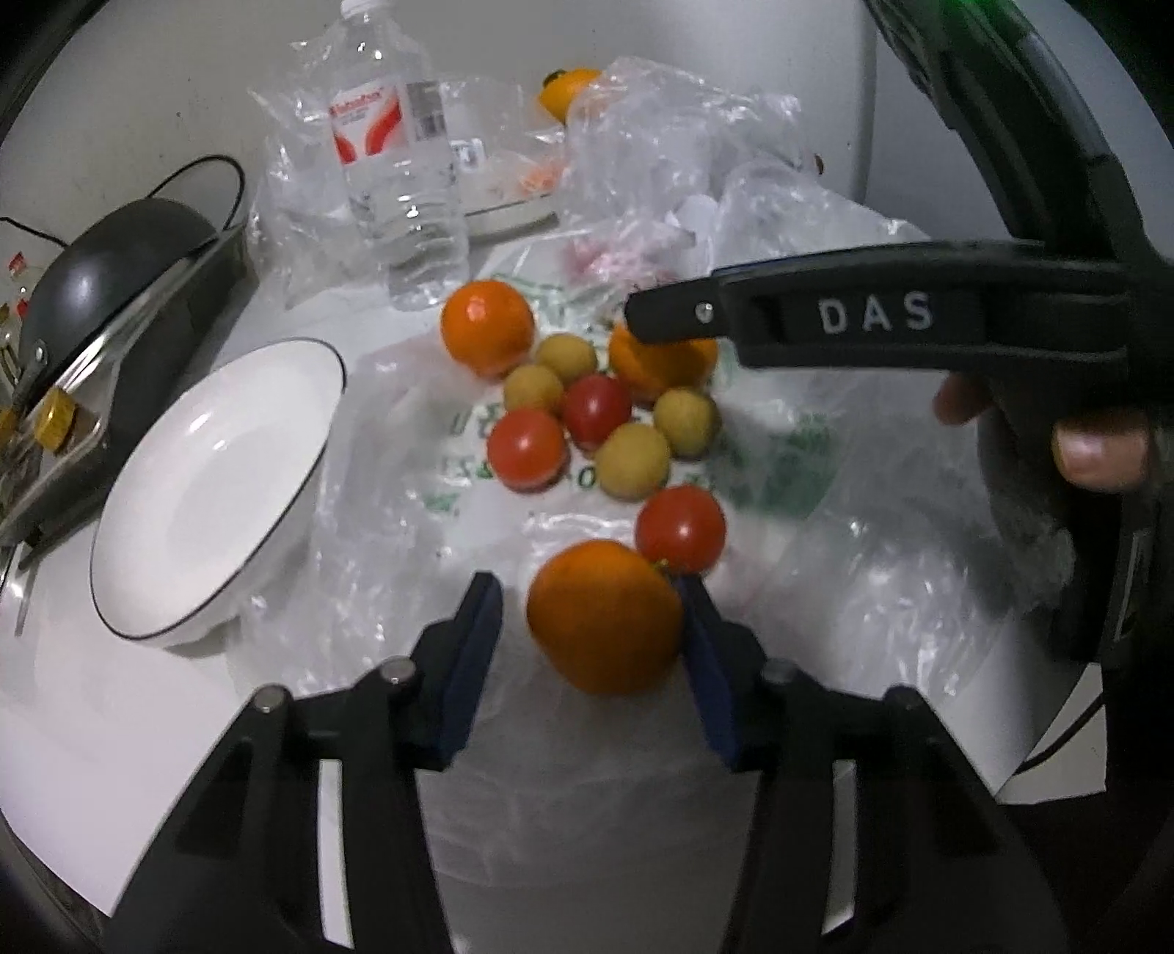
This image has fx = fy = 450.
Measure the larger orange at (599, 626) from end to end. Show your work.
Real size ≈ 3.2 cm
Edge pixels: (556, 670), (656, 570)
Size in pixels = √((656 − 556)² + (670 − 570)²) = 141 px
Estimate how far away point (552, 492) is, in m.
0.160
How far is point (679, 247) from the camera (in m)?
0.193
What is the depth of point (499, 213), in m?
0.299
